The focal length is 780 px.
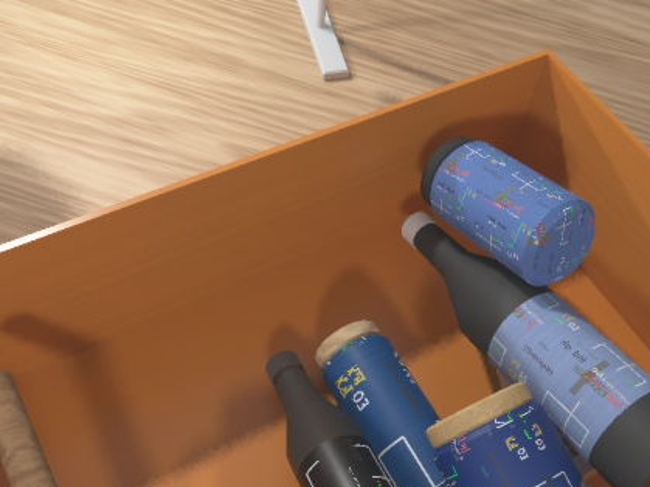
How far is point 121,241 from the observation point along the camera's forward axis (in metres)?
0.59

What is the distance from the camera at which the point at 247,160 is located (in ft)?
1.96

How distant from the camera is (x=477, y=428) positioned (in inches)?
20.24

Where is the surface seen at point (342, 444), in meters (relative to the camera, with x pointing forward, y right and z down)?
(0.557, 0.012, 0.143)

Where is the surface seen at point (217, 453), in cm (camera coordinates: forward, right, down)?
(63.5, -8.6, 17.0)

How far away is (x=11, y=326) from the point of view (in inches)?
23.80

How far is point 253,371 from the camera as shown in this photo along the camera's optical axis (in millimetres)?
678

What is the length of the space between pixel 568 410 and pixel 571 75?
11.59 inches

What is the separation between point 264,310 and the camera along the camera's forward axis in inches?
28.09

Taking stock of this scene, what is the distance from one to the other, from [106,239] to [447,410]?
315mm

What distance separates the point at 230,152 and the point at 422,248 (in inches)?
9.79

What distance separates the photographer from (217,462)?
0.63 m

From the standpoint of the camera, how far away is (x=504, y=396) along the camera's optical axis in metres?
0.52

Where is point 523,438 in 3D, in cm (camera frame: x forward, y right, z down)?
(50.6, 13.0, 12.7)

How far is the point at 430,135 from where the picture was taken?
69.4 cm
